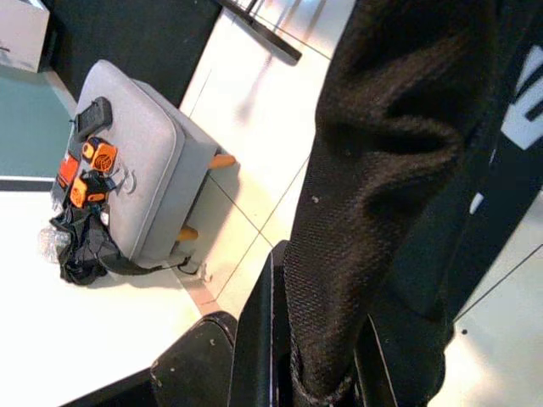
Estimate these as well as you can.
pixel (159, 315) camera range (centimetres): 108.9
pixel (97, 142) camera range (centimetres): 98.0
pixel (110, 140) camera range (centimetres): 100.9
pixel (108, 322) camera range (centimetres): 99.4
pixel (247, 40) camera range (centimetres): 113.0
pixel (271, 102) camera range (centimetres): 108.6
